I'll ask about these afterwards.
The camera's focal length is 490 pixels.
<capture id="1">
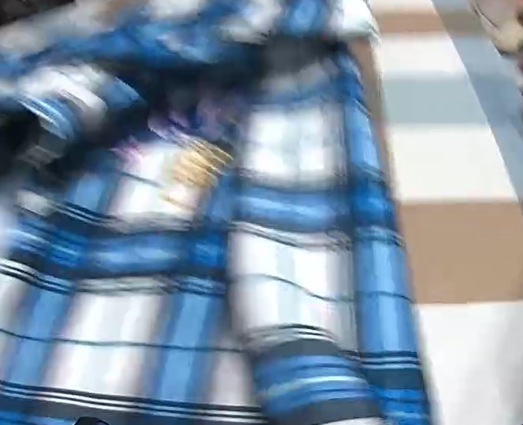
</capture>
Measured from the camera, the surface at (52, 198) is 27 centimetres away.
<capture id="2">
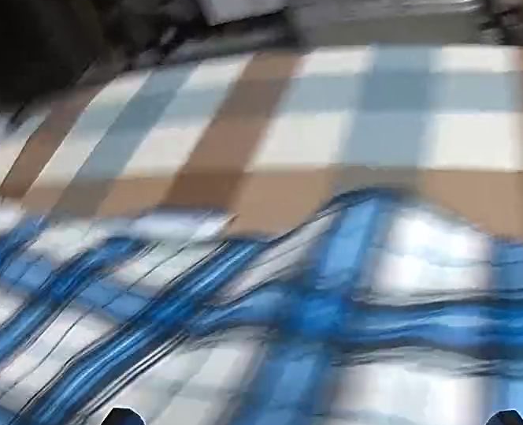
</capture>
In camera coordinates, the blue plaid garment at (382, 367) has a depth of 17 centimetres.
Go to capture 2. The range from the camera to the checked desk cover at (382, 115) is 35 centimetres.
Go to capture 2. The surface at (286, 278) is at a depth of 22 centimetres.
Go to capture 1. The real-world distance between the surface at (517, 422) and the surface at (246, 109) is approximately 22 centimetres.
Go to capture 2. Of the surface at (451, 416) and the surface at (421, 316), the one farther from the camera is the surface at (421, 316).
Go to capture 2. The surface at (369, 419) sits 15 centimetres from the camera.
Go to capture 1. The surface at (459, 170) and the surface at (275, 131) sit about 10 centimetres from each other.
